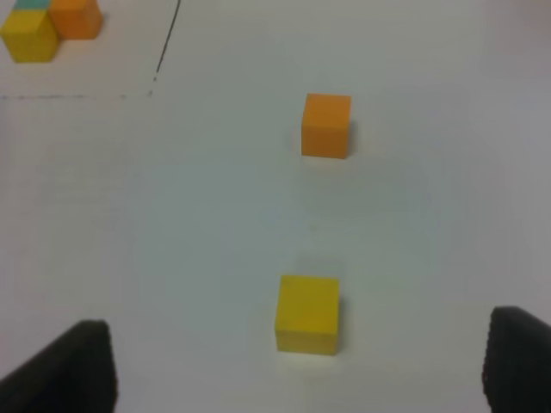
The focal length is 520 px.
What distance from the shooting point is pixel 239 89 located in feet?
1.458

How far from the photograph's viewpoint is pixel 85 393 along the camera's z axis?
0.341 feet

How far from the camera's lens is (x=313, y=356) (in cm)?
30.3

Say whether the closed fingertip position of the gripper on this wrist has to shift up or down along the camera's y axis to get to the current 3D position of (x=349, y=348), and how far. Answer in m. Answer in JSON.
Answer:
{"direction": "down", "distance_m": 0.053}

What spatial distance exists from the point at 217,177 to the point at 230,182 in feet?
0.036

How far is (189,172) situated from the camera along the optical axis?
39.0cm

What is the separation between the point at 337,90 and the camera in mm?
442

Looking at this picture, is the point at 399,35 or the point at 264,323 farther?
the point at 399,35

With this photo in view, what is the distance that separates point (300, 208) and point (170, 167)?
105mm

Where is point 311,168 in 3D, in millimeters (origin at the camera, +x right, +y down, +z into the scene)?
(25, -29, 391)

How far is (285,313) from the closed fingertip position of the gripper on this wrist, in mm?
171

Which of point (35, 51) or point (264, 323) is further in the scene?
point (35, 51)

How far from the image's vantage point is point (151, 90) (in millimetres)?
445

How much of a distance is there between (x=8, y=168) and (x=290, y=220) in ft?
0.706

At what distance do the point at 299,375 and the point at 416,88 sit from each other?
0.870ft

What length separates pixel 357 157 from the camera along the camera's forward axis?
397mm

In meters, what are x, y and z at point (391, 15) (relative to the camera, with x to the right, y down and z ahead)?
(0.109, -0.184, 0.506)

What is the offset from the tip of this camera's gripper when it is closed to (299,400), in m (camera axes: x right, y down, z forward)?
(0.009, 0.076, 0.169)

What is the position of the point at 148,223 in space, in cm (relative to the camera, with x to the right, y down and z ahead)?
(-8.9, 1.1, 36.3)

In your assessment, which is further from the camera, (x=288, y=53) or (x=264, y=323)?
(x=288, y=53)

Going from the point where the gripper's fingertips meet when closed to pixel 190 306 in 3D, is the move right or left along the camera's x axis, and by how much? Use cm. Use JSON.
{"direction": "left", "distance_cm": 5.6}

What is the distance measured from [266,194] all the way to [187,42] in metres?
0.193

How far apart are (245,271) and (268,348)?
0.175 feet

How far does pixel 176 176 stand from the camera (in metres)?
0.388

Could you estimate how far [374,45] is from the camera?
0.479 meters
